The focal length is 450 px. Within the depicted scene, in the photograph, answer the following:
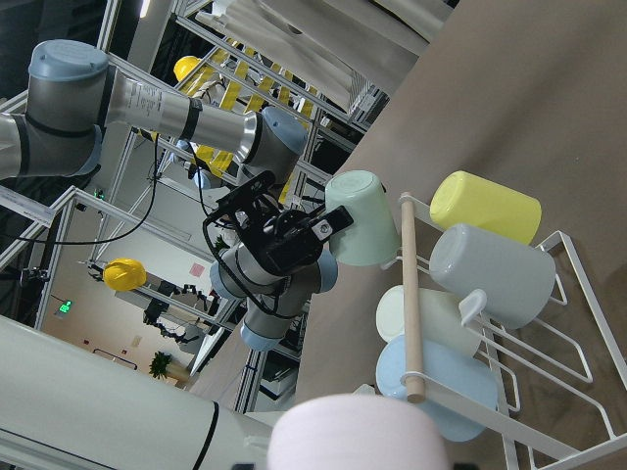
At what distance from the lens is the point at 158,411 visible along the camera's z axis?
24.11 inches

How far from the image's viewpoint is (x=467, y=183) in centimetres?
42.2

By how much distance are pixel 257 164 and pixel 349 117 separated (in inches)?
60.77

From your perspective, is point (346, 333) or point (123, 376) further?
point (346, 333)

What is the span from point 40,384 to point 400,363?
0.471 meters

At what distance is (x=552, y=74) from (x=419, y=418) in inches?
25.88

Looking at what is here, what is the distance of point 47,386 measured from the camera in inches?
22.65

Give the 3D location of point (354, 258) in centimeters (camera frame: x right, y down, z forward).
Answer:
(5.0, 3.1, 57.2)

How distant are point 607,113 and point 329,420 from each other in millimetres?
530

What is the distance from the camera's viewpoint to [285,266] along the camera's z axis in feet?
1.876

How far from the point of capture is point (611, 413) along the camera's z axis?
361 millimetres

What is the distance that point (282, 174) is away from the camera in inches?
30.95

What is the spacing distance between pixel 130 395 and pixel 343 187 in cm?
39.9

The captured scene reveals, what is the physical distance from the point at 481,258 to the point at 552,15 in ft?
2.027

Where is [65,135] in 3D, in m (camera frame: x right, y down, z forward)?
(-0.442, -0.174, 0.801)

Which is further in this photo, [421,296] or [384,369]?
[421,296]

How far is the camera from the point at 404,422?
18.8cm

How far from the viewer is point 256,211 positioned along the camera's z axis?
61.1cm

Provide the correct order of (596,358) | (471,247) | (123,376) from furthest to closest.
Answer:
(123,376) > (596,358) > (471,247)

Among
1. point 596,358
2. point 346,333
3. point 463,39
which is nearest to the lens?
point 596,358

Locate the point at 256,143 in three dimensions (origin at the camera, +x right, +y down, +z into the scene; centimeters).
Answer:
(-9.5, -14.6, 73.2)

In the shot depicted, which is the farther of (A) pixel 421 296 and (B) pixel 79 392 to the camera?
(B) pixel 79 392

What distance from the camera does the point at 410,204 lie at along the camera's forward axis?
49.4cm
